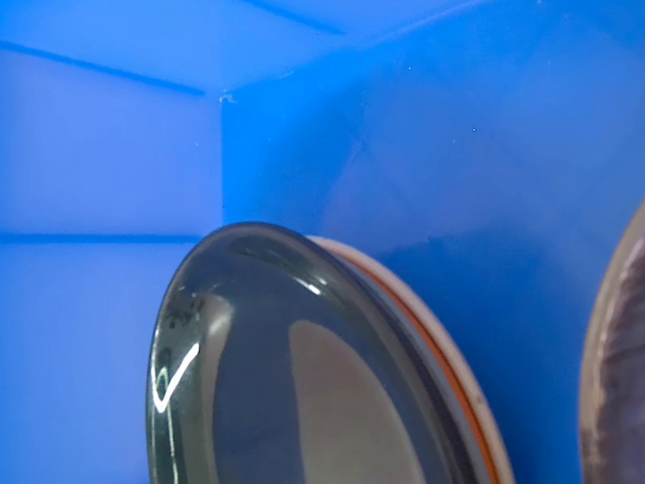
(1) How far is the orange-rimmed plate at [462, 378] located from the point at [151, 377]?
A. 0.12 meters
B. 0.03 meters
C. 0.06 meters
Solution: A
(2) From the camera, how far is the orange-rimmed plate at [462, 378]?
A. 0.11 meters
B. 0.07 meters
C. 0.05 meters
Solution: A
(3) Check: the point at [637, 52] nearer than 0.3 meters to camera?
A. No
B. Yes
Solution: B
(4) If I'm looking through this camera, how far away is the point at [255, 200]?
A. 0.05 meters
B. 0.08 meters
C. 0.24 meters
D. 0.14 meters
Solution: C
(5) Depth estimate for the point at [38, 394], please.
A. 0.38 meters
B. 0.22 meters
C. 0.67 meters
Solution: B
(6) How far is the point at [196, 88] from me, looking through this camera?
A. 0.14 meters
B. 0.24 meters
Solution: B
